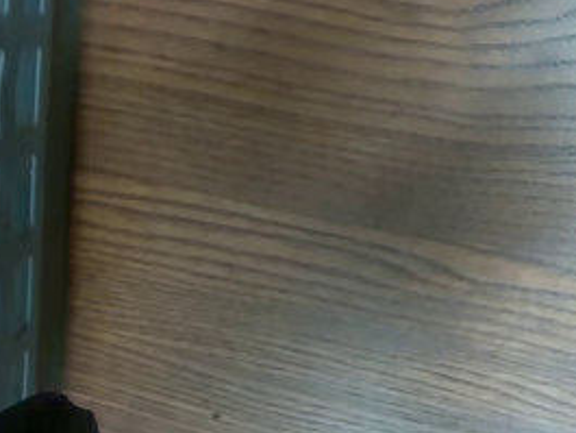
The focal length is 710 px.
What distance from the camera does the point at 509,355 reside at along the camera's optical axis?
28.0cm

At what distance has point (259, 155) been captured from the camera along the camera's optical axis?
0.946 ft

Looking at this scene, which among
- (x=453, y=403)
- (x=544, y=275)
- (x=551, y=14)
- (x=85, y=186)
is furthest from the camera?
(x=85, y=186)

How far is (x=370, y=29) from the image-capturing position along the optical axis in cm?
26.5

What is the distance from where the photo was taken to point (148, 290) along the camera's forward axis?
1.036ft

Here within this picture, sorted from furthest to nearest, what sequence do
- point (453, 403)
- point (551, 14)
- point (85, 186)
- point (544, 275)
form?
point (85, 186) > point (453, 403) > point (544, 275) > point (551, 14)

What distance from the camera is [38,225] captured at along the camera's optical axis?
27.9 centimetres

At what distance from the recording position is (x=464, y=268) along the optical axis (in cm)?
27.7

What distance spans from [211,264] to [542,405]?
149 millimetres

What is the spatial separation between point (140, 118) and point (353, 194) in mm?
91

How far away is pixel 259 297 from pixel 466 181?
9.9cm

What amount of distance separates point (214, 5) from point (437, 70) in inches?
3.55

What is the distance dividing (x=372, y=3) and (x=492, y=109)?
6.1cm

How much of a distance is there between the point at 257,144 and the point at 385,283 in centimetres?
7.6

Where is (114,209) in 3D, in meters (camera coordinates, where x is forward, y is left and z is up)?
(0.311, 0.070, 0.003)

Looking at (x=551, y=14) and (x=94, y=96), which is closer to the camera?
(x=551, y=14)

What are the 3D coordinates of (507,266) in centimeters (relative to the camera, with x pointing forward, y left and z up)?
(27.2, -8.7, -2.0)

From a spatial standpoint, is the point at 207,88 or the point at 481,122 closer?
the point at 481,122

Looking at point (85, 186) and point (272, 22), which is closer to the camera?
point (272, 22)

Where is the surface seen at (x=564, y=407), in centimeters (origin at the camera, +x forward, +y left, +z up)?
(27.9, -11.3, -7.9)

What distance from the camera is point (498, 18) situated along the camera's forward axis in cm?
25.1

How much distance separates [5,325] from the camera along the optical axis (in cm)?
26.4

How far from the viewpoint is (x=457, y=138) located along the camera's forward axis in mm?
265
